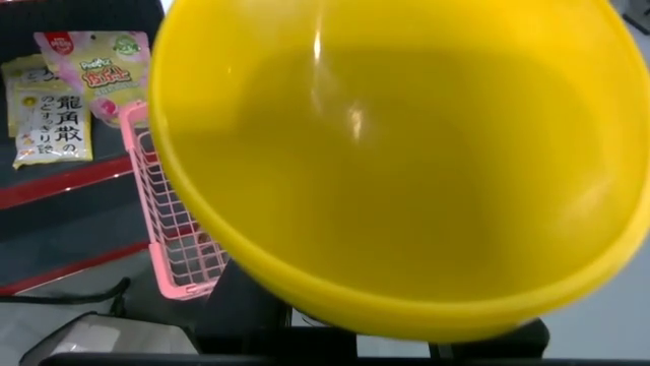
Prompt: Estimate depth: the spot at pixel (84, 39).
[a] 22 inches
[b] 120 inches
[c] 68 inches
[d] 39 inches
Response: [a]

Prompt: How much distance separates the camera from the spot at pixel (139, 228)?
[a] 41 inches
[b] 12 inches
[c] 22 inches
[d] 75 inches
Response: [a]

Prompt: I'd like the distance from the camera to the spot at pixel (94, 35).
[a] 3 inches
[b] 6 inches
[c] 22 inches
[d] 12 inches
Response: [c]

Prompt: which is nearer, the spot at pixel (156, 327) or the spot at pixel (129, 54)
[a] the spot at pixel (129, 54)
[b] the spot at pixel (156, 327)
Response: [a]

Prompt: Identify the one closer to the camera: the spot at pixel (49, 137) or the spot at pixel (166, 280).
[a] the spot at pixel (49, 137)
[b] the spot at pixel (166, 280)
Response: [b]

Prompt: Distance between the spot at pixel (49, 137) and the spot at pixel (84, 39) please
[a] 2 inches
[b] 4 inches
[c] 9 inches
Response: [c]

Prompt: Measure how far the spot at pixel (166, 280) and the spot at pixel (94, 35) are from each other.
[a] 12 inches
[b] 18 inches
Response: [b]

